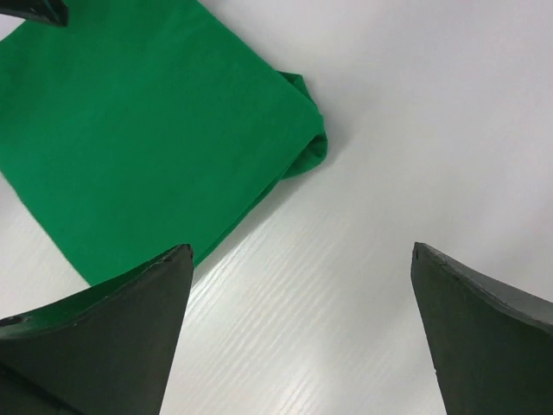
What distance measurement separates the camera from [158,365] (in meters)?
0.117

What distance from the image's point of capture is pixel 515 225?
9.37 inches

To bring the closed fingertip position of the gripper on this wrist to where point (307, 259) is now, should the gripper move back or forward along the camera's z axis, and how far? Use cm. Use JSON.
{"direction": "forward", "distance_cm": 11.9}

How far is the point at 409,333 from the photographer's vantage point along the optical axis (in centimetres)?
24.8

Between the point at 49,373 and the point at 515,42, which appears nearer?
the point at 49,373

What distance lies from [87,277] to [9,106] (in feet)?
0.495

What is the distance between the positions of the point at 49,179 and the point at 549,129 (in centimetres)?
36.3

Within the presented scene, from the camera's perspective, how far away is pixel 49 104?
0.303 metres

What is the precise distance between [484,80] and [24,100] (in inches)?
13.64

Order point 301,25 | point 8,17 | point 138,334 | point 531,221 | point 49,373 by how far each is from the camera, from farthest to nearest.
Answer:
1. point 8,17
2. point 301,25
3. point 531,221
4. point 138,334
5. point 49,373

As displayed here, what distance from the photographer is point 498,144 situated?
244 millimetres

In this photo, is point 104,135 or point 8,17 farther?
point 8,17

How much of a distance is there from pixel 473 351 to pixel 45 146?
320 millimetres

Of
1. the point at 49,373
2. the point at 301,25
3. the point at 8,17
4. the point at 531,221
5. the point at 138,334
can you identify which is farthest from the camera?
the point at 8,17

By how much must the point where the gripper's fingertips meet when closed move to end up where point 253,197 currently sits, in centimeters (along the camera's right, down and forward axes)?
(-2.5, -2.5, 11.2)

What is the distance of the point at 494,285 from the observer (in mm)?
93

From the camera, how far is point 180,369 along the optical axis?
0.932ft

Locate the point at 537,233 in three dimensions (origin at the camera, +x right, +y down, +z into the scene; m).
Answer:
(0.174, 0.017, 0.235)

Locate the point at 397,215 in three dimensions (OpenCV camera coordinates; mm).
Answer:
(85, 6, 256)

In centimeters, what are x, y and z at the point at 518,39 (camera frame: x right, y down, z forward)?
(16.8, -11.7, 24.6)

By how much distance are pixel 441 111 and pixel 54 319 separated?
10.04 inches

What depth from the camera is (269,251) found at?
27.5cm

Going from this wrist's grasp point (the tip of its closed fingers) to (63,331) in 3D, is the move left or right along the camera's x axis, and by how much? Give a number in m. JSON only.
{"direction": "left", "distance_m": 0.050}

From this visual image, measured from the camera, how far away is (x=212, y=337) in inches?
11.03

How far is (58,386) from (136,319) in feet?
0.101

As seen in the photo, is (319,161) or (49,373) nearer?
(49,373)

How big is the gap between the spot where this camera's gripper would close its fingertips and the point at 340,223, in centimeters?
12.1
